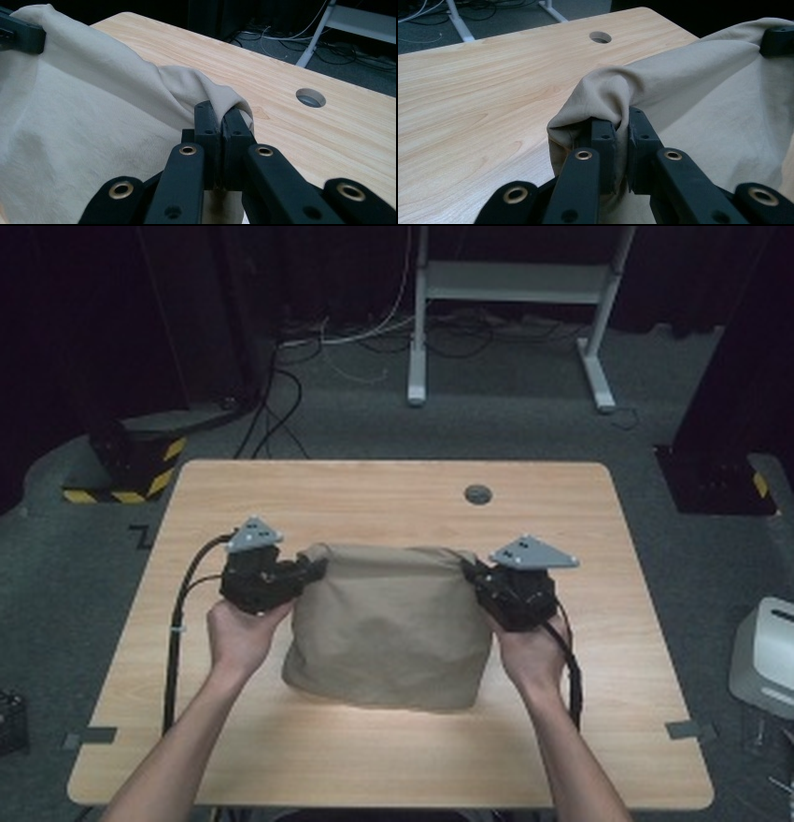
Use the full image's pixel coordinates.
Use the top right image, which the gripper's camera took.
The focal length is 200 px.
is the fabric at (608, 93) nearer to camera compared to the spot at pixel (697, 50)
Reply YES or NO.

YES

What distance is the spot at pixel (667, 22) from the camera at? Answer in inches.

About 21.9 in from the camera.

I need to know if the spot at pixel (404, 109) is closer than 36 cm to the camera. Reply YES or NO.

YES

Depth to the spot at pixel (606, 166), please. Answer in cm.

7.9 cm, roughly.

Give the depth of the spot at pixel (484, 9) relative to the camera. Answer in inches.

Depth: 65.9 in.

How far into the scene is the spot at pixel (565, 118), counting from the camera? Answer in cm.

It's about 10.1 cm away.

